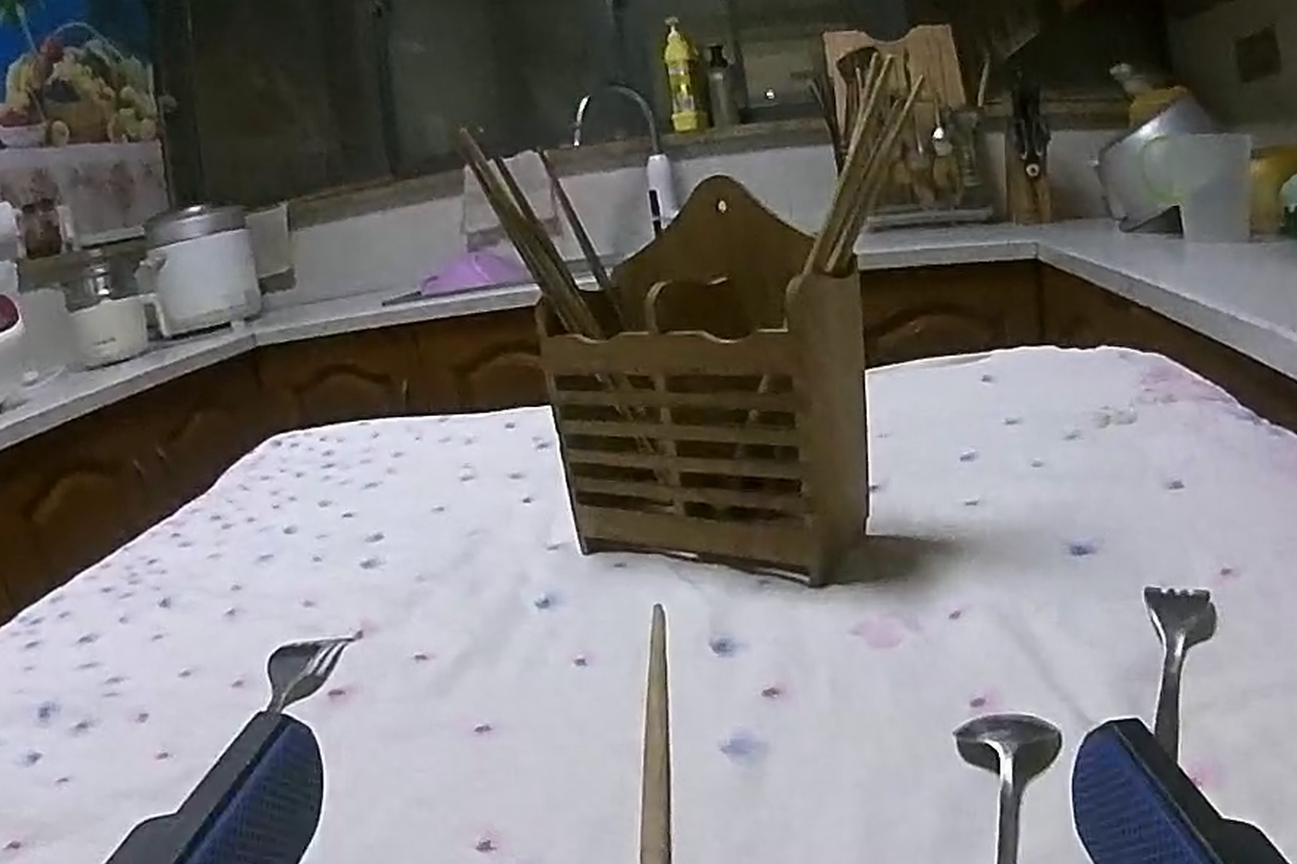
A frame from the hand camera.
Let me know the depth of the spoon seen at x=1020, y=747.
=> 0.263 m.
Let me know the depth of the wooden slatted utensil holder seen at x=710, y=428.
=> 0.414 m.
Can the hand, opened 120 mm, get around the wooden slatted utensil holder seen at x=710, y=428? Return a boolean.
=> False
